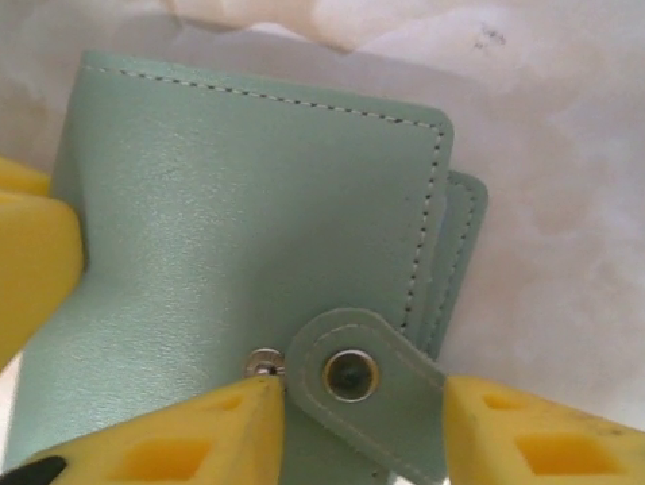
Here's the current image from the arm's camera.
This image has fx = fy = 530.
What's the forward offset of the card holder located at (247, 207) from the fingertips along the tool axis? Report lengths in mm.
16 mm

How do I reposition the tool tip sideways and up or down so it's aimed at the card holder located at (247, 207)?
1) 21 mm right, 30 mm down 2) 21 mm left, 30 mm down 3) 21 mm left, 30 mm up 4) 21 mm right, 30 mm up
3)

